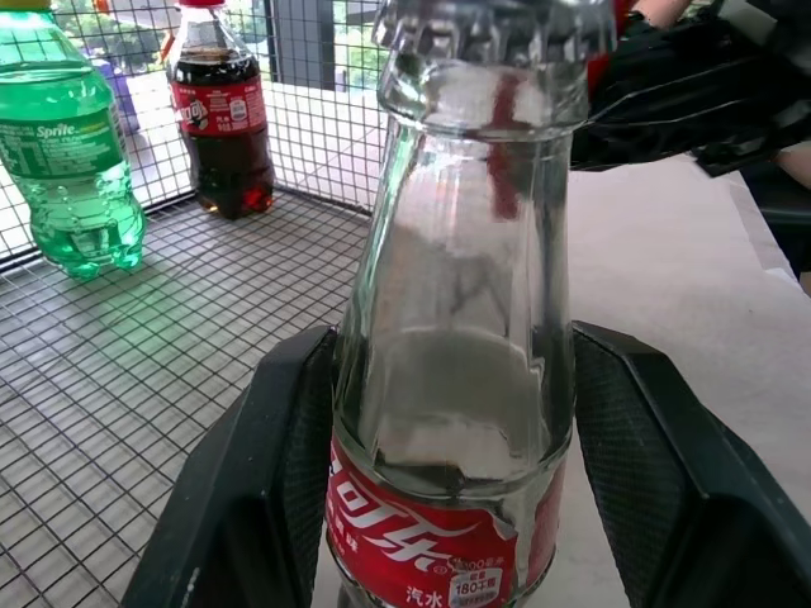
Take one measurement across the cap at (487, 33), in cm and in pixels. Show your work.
Actual size ≈ 3.5 cm
Endpoints: (374, 33), (615, 33)
Size in pixels = 615 − 374 = 241 px
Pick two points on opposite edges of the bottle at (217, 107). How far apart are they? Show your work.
Actual size ≈ 5.6 cm
Endpoints: (178, 116), (262, 97)
Size in pixels = √((262 − 178)² + (116 − 97)²) = 86 px
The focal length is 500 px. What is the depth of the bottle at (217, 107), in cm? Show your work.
Depth = focal length × actual size / size in pixels = 500 × 5.6 / 86 = 32.6 cm
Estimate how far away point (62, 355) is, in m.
0.250
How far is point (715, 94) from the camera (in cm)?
13.6
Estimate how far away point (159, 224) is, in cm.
36.6
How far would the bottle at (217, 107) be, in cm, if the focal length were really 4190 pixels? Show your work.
Depth = focal length × actual size / size in pixels = 4190 × 5.6 / 86 = 272.8 cm
